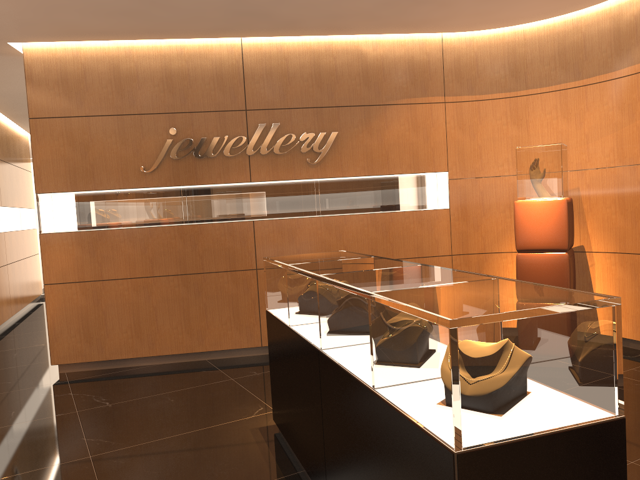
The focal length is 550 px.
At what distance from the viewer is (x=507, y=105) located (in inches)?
234

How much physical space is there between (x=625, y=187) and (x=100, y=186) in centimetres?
514

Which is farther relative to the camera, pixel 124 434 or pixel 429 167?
pixel 429 167

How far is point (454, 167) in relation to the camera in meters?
6.06

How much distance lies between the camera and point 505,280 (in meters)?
2.16

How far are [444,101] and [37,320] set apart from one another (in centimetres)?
715

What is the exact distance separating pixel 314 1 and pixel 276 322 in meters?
2.84

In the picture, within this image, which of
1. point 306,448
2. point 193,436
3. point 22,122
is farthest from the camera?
point 22,122

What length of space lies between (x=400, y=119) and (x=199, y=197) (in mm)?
2288

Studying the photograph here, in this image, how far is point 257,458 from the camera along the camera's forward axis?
11.4 ft

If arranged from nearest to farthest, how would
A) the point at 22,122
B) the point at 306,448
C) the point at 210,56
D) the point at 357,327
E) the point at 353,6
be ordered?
the point at 357,327 < the point at 306,448 < the point at 353,6 < the point at 210,56 < the point at 22,122

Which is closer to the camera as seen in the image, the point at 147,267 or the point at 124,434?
the point at 124,434

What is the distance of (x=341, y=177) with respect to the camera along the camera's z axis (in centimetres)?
592

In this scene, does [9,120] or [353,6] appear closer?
[353,6]

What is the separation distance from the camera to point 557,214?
16.5 ft

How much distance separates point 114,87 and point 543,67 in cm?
441

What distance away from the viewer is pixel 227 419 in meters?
4.18

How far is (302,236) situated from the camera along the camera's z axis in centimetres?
590

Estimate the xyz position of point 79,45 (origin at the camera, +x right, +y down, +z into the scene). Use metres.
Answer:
(-2.40, -1.94, 5.53)

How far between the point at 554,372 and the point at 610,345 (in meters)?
0.22

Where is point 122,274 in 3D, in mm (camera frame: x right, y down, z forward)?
(-2026, 356, 5695)

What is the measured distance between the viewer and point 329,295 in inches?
99.6

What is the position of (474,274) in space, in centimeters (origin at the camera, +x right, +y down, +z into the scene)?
(66, 15, 239)
